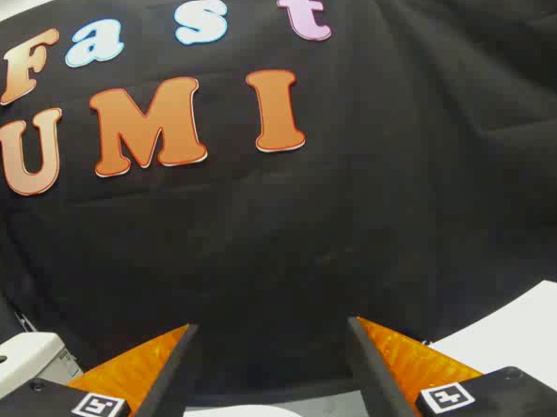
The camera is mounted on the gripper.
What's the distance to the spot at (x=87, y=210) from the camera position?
around 94.0 cm
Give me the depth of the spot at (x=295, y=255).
around 108.4 cm
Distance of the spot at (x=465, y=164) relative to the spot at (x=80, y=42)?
around 165.6 cm
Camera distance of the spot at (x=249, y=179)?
around 105.3 cm
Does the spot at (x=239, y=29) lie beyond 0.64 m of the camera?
yep
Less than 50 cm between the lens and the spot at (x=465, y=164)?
nope
